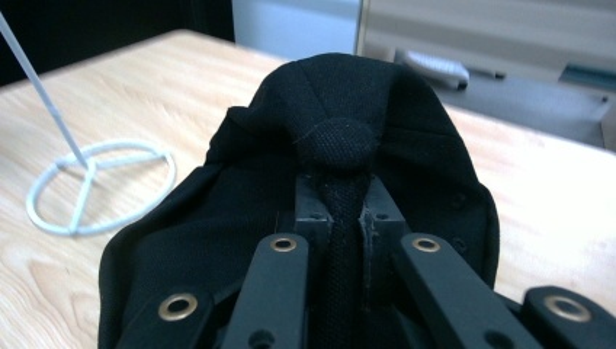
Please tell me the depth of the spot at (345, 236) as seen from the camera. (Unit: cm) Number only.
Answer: 8.5
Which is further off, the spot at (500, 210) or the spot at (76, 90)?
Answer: spot at (76, 90)
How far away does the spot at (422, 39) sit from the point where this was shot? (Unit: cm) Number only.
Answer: 133.1
